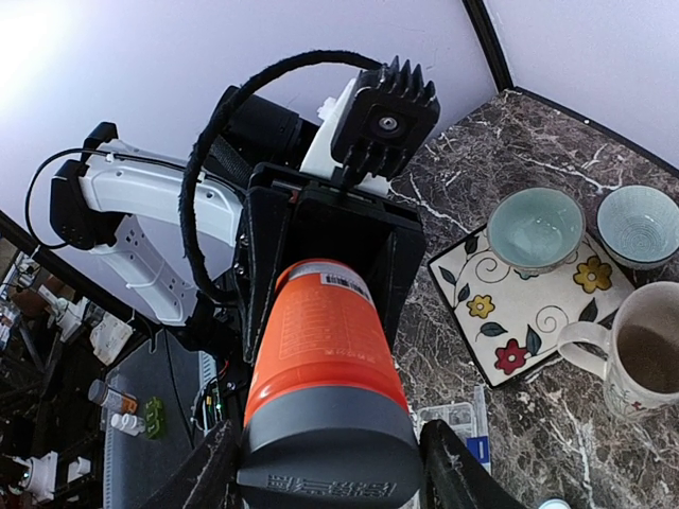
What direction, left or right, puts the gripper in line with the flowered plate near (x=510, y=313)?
right
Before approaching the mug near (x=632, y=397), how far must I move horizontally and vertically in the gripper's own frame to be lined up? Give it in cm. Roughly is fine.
right by 23 centimetres / down by 9 centimetres
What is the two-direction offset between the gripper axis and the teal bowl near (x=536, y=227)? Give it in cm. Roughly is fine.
right by 25 centimetres / down by 5 centimetres
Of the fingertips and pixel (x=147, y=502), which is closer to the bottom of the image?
pixel (x=147, y=502)
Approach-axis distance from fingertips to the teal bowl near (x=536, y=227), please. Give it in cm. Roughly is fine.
about 32 centimetres
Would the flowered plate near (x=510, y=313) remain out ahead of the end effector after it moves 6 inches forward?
yes
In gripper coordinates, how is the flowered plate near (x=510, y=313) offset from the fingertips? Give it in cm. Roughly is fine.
right by 21 centimetres / down by 14 centimetres / forward by 26 centimetres
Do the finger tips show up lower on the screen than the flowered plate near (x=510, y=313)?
yes
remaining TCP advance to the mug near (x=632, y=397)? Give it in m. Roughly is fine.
about 0.07 metres
